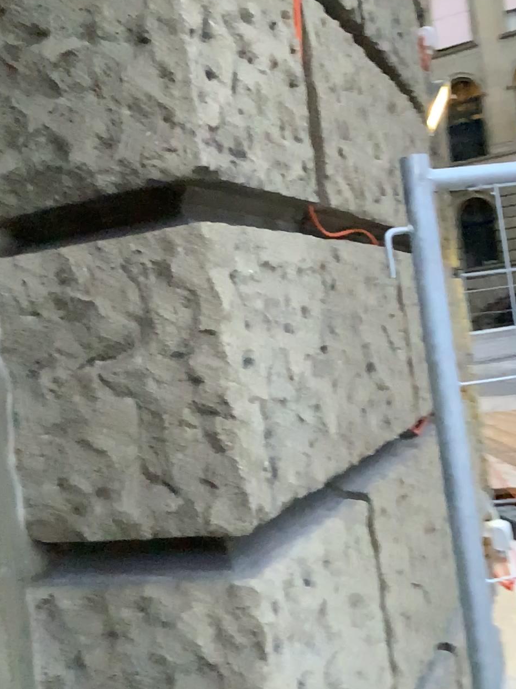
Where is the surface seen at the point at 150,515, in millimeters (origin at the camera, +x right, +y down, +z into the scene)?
(-155, 246, 1282)

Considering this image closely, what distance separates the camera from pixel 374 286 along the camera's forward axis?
2.02 meters

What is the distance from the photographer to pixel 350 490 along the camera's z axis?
1.69 metres

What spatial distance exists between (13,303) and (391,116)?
154 cm

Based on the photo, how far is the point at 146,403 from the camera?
1.27 metres

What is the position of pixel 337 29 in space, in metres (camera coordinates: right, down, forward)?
(0.18, -0.73, 2.02)

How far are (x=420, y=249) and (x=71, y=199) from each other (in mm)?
531

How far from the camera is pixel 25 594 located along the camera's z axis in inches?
54.3

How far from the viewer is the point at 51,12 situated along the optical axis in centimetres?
130

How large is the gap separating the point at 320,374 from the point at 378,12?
1370 millimetres

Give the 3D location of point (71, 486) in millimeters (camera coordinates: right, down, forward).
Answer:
(-279, 212, 1329)

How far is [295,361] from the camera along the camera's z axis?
4.87ft

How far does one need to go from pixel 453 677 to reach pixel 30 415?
143cm

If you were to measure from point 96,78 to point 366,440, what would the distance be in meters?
0.94

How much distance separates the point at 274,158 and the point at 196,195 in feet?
0.71

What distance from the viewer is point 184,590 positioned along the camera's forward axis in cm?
127

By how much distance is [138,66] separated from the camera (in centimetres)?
125

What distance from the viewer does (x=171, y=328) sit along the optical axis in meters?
1.24
